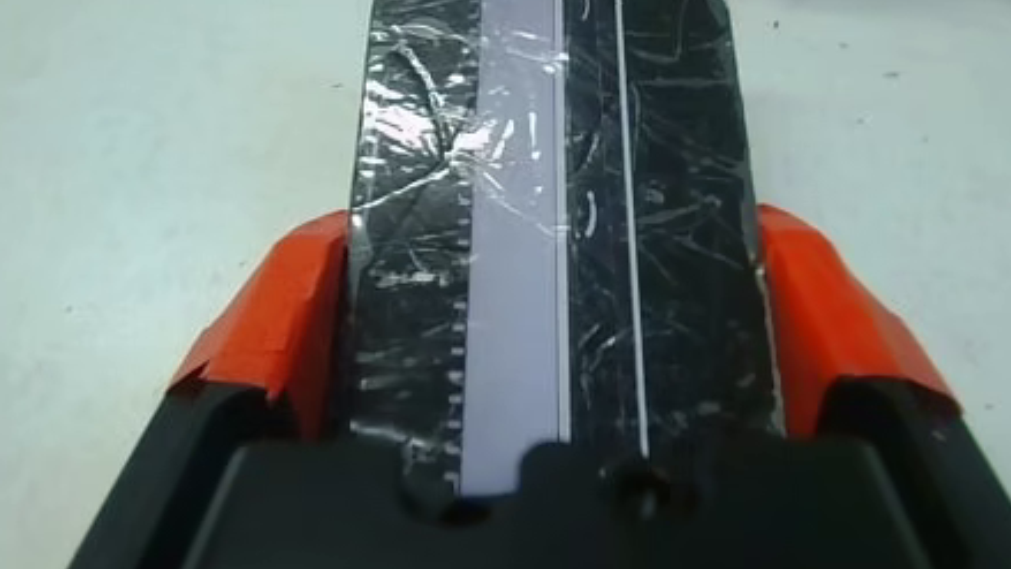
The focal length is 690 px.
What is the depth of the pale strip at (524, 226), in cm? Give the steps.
Actual span ≈ 1.5 cm
Opposite edges: (473, 227), (568, 226)
Span in the image = √((568 − 473)² + (227 − 226)²) = 95 px
Depth = focal length × actual span / span in the image = 690 × 1.5 / 95 = 10.9 cm
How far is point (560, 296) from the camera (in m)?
0.103
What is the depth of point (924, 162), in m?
0.165
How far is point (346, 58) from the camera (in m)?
0.168
